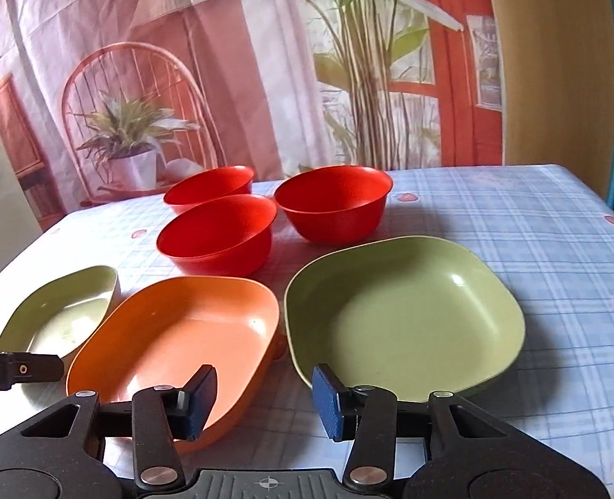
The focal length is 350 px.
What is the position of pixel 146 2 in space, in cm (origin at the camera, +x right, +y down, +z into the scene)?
(-28.1, -48.3, 50.2)

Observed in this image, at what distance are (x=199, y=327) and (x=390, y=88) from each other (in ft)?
1.554

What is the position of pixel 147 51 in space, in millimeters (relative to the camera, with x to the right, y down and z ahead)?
(-294, -397, 565)

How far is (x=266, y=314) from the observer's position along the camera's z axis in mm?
257

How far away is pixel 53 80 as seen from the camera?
627 mm

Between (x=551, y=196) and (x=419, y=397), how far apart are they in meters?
0.353

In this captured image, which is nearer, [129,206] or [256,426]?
[256,426]

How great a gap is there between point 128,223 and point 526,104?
68.9 cm

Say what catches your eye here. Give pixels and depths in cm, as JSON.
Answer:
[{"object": "orange plate", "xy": [182, 336], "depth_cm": 27.1}, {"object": "red bowls", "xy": [220, 236], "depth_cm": 38.2}]

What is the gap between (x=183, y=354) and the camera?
0.837 ft

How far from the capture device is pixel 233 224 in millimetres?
382

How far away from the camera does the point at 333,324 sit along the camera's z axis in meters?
0.259

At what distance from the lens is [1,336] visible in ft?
0.920

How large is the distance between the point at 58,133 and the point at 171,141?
1.208 ft

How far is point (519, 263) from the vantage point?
285mm

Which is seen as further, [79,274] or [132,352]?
[79,274]

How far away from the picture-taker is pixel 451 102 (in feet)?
1.661

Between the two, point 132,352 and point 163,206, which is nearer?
point 132,352
